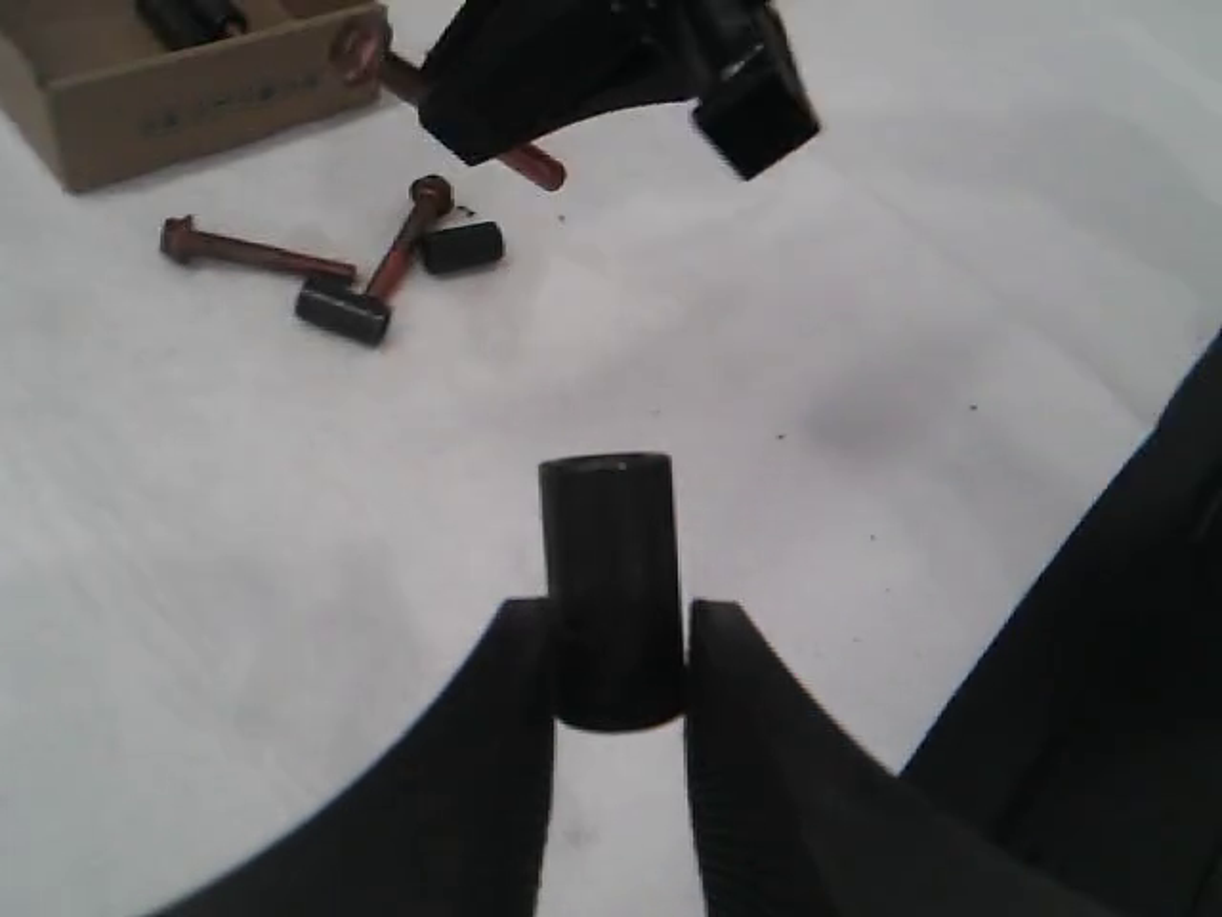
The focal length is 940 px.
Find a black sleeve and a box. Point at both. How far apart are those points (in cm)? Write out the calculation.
Black sleeve: at (613, 574), depth ≈ 11.6 cm
Box: at (191, 94), depth ≈ 40.3 cm
Difference in the image plane ≈ 23.7 cm
Depth difference = 40.3 - 11.6 = 28.7 cm
Distance = sqrt(difference in the image plane^2 + depth difference^2) = sqrt(23.7^2 + 28.7^2) = 37.2 cm
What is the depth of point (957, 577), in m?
0.416
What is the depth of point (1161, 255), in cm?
55.3
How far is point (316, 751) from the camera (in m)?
0.317
